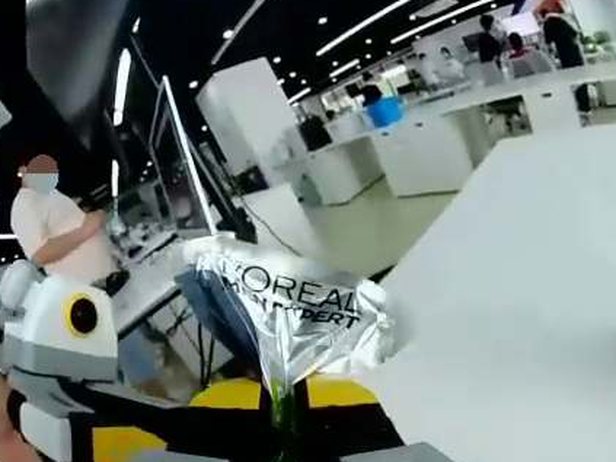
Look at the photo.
(1) Not the pixel distance, the real one: how far is the point at x=171, y=452 from the crinkled silver foil tube @ x=289, y=312?
Solution: It's about 6.2 centimeters.
(2) How far are the point at x=265, y=72 and the point at x=443, y=111 from each other?
Solution: My estimate is 320.4 centimeters.
(3) Which of the crinkled silver foil tube @ x=289, y=312 and the point at x=527, y=136 is the camera farther from?
Solution: The point at x=527, y=136.
(4) Distance from camera: which is greater, the point at x=443, y=111 or the point at x=171, y=452?
Solution: The point at x=443, y=111 is the farther one.
(5) How far is the point at x=275, y=108 from me, looking through this camera?
Solution: I'd say 456.7 centimeters.
(6) Of the point at x=302, y=324 and the point at x=478, y=400, which sits deeper in the scene?
Solution: Probably the point at x=478, y=400.
(7) Checking: how far is the point at x=265, y=72 from my camera right now?
Solution: 450.1 centimeters, roughly.
